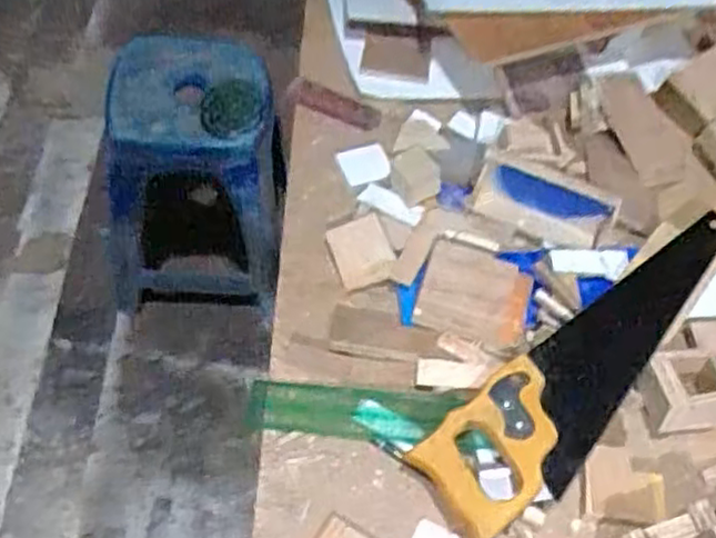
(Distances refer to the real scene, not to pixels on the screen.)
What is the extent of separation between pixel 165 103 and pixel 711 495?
3.273 feet

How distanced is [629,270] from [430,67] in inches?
11.77

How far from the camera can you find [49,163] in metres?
1.61

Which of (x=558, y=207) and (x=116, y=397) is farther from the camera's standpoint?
(x=116, y=397)

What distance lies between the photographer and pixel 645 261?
0.73 m

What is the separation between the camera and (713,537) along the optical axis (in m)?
0.58

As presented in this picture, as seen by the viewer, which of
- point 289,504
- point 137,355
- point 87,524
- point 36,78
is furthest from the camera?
point 36,78

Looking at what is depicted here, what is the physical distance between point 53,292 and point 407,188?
3.544ft

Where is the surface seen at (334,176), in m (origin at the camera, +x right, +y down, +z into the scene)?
(-0.023, -0.089, 0.766)

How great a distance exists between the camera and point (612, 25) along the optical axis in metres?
0.81

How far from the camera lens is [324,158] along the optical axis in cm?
78.3

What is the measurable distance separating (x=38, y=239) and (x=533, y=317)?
1.21 meters

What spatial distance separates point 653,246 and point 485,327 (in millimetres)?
193

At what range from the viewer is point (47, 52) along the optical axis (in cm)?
166.1

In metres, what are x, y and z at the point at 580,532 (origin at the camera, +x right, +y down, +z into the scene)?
(0.178, 0.212, 0.606)

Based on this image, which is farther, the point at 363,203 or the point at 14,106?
the point at 14,106

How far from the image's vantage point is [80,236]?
1570 mm

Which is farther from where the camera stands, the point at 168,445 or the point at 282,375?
the point at 168,445

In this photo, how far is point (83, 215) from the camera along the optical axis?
155.7 cm

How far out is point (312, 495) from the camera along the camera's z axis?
617 mm

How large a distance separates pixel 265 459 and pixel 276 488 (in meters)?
0.03

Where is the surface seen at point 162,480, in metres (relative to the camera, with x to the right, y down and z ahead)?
(-0.360, 0.390, 1.389)

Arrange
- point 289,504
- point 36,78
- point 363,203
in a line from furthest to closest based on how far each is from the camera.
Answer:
point 36,78, point 363,203, point 289,504
